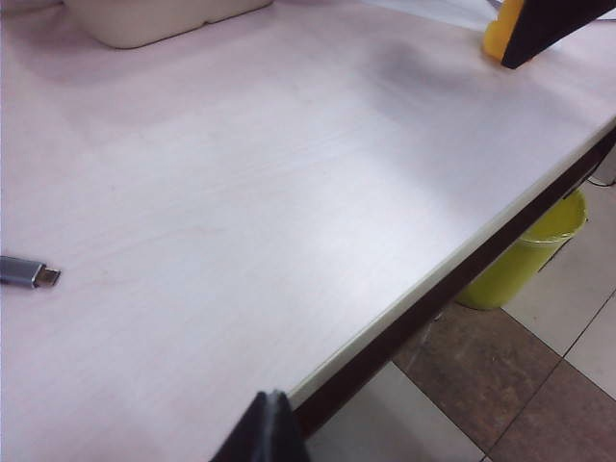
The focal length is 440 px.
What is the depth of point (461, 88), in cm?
30.1
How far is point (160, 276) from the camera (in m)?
0.195
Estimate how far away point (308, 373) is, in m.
0.171
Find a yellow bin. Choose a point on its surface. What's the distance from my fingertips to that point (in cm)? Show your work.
Where the fingertips would meet: pixel (273, 407), depth: about 9.5 cm
Yellow bin: pixel (505, 276), depth: about 91.3 cm
Forward = object depth - fingertip depth = 91.3 - 9.5 = 81.8 cm
Right of the fingertips: about 40.4 cm
Down from the fingertips: about 5.5 cm
Straight-line distance = sqrt(forward^2 + right^2 + down^2) = sqrt(81.8^2 + 40.4^2 + 5.5^2) = 91.4 cm
